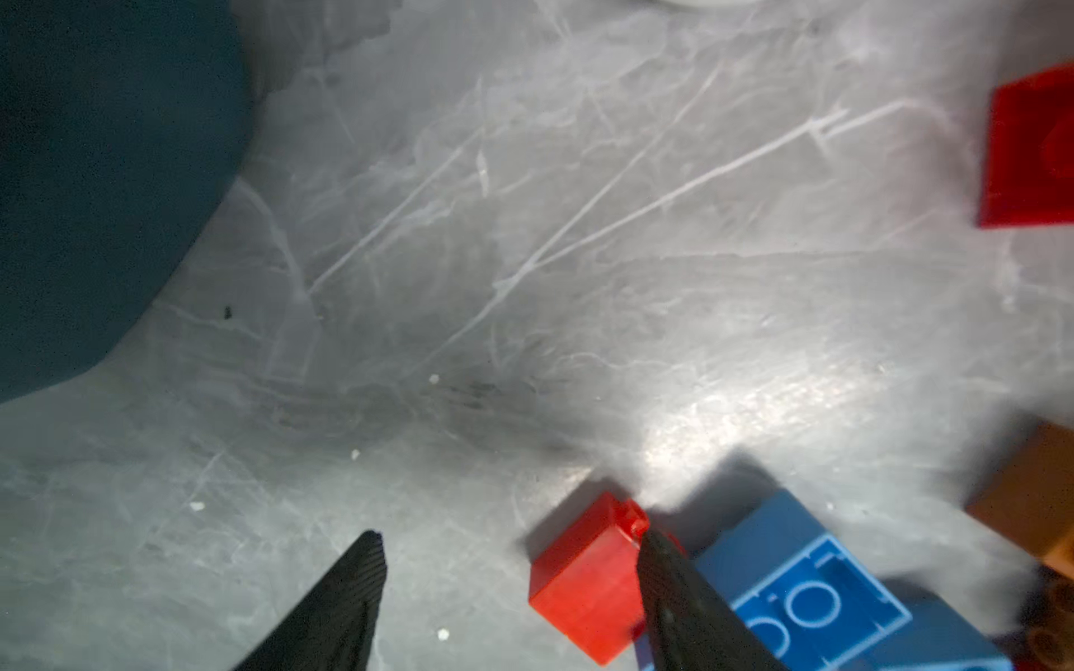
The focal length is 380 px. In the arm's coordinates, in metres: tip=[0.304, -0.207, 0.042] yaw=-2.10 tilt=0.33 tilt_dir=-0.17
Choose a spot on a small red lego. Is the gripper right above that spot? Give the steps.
Small red lego: at (586, 575)
Where the gripper would land: (526, 486)
Offset right in the image ≈ 0.020 m
Offset up in the image ≈ -0.018 m
Image right, in the arm's axes = (cos(yaw), sin(yaw)) = (cos(-2.10), sin(-2.10)) = (-0.505, -0.863)
Image up, in the arm's axes = (-sin(yaw), cos(yaw)) = (0.863, -0.505)
Move = offset right * image right + offset up * image up = 0.020 * (-0.505, -0.863) + (-0.018) * (0.863, -0.505) = (-0.026, -0.008) m
Goal = tip + move = (0.304, -0.207) + (-0.026, -0.008) = (0.278, -0.215) m
Length of the move = sqrt((-0.026)^2 + (-0.008)^2) = 0.027 m
Lined up (within 0.02 m)? 0.027 >= 0.02, so no
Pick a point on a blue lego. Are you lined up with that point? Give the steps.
Blue lego: at (801, 586)
Where the gripper would land: (526, 486)
Offset right in the image ≈ 0.074 m
Offset up in the image ≈ -0.010 m
Image right, in the arm's axes = (cos(yaw), sin(yaw)) = (cos(-2.10), sin(-2.10)) = (-0.505, -0.863)
Image up, in the arm's axes = (-sin(yaw), cos(yaw)) = (0.863, -0.505)
Move = offset right * image right + offset up * image up = 0.074 * (-0.505, -0.863) + (-0.010) * (0.863, -0.505) = (-0.046, -0.059) m
Goal = tip + move = (0.304, -0.207) + (-0.046, -0.059) = (0.258, -0.266) m
Length of the move = sqrt((-0.046)^2 + (-0.059)^2) = 0.075 m
Lined up (within 0.02 m)? 0.075 >= 0.02, so no
